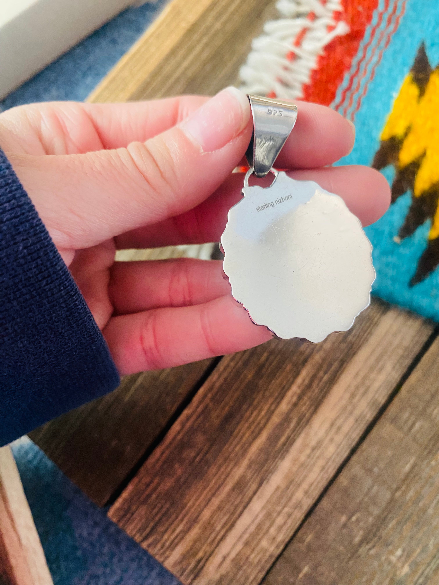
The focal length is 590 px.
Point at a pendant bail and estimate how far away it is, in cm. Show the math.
Position in the image: (268, 131)
Opposite edges: (258, 176), (276, 99)
Size in pixels = √((276 − 258)² + (176 − 99)²) = 79 px
Physical size ≈ 1.9 cm
Depth = focal length × physical size ÷ size in pixels = 590 × 1.9 ÷ 79 = 14.2 cm
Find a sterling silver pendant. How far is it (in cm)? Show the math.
Position in the image: (295, 245)
Opposite edges: (251, 96), (321, 340)
Size in pixels = √((321 − 251)² + (340 − 96)²) = 254 px
Physical size ≈ 6.3 cm
Depth = focal length × physical size ÷ size in pixels = 590 × 6.3 ÷ 254 = 14.6 cm
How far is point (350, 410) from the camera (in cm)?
16.7
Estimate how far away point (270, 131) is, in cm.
14.4
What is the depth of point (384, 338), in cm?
17.0
